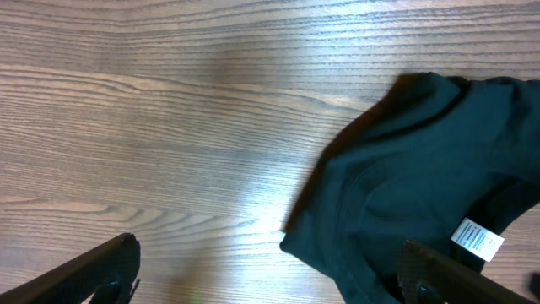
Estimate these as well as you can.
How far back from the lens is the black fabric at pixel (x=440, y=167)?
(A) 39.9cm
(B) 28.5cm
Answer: B
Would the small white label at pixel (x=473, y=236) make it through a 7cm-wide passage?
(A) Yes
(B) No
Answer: A
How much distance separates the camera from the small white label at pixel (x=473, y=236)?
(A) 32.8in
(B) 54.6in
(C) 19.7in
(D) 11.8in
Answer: D
